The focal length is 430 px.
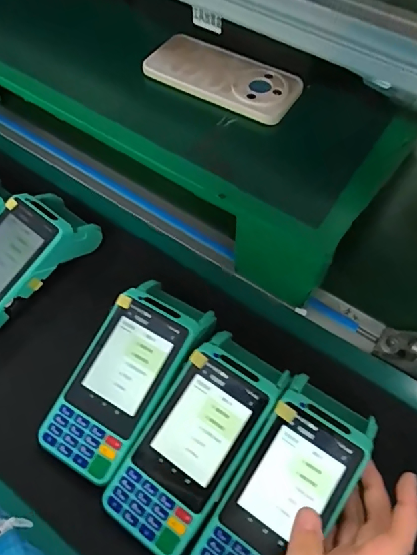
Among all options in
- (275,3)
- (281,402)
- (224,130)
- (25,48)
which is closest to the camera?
(281,402)

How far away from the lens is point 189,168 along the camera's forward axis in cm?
42.6

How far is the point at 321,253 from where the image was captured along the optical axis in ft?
1.265

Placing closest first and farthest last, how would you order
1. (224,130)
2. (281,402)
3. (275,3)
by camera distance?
(281,402), (275,3), (224,130)

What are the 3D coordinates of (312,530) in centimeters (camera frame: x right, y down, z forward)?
(6.2, 15.1, 25.9)

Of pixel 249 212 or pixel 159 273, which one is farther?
pixel 159 273

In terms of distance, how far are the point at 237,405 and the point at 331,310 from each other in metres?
0.169

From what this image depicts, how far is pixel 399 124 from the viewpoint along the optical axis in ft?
1.479

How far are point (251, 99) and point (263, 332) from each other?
244 mm

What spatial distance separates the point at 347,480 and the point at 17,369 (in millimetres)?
299

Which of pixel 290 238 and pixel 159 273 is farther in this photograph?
pixel 159 273

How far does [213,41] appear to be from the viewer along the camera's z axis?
1.641ft

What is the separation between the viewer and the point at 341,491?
311mm

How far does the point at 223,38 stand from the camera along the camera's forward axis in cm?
49.4

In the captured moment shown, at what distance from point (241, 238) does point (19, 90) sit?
0.308 m

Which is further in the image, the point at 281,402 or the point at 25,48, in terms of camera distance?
the point at 25,48

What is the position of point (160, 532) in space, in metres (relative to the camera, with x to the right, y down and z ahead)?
(-0.035, 0.189, 0.324)

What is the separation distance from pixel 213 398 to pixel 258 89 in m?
0.317

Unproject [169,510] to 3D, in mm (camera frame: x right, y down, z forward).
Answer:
(-29, 174, 326)

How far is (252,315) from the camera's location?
0.466 metres

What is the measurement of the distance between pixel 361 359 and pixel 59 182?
0.420m

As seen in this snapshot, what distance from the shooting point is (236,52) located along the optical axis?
0.486 m

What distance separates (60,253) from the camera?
0.433 metres
